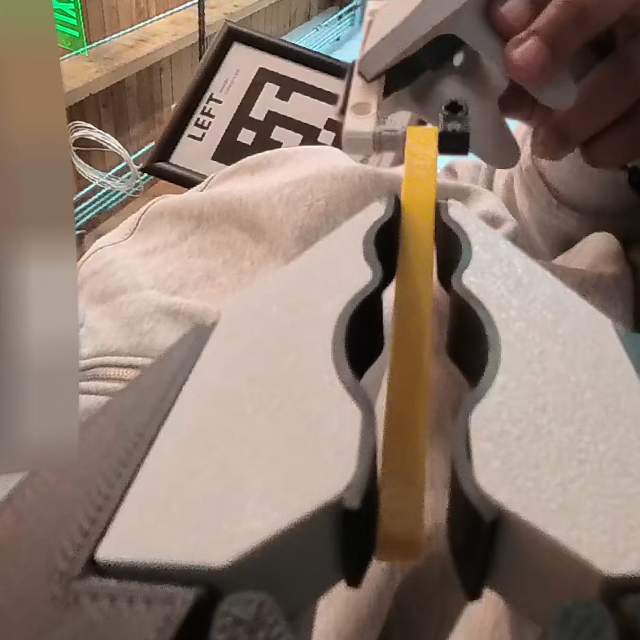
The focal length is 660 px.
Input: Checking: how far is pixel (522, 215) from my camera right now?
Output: 338 mm.
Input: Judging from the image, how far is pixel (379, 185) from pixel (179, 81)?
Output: 4655 mm.
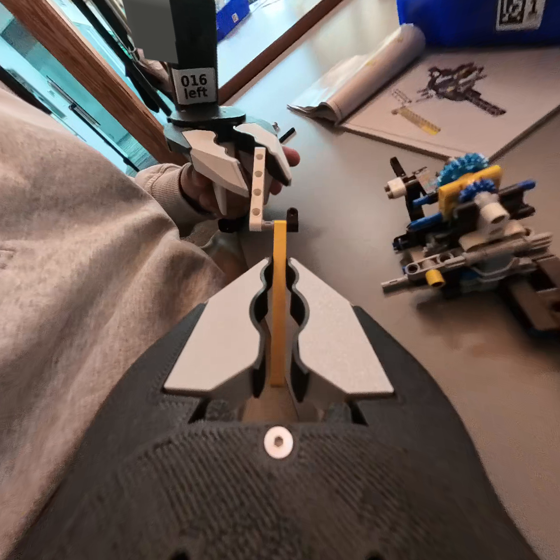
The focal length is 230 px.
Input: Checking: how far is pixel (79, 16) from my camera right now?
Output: 2893 mm.
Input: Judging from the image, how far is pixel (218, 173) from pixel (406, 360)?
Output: 157 mm.
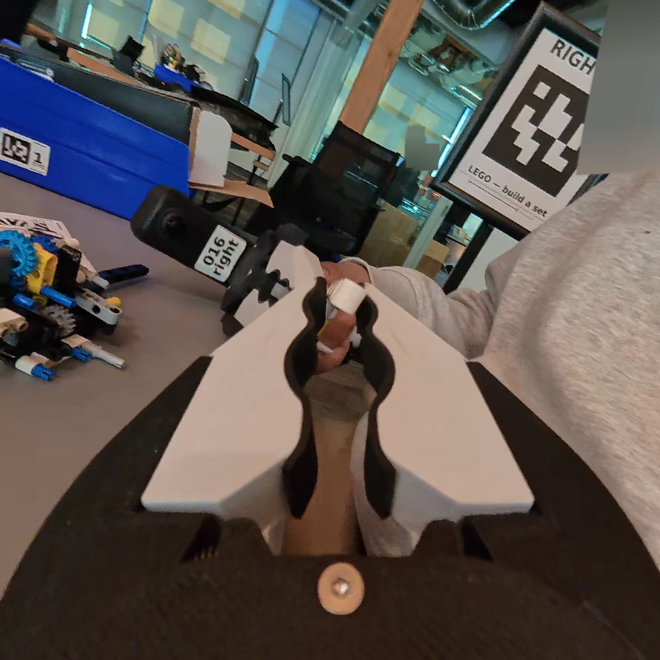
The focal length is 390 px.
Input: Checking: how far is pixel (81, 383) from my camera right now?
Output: 211 mm.
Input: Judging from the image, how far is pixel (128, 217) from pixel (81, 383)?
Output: 288 mm.
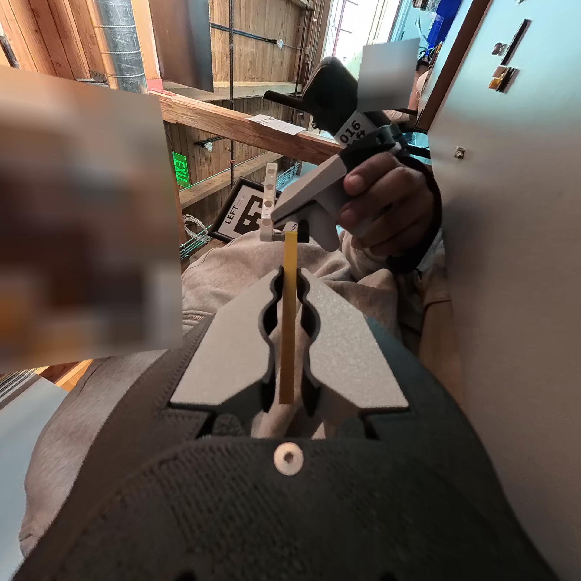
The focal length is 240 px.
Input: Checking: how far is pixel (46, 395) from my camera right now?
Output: 2056 mm.
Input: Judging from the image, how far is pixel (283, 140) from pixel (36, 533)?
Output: 2169 mm.
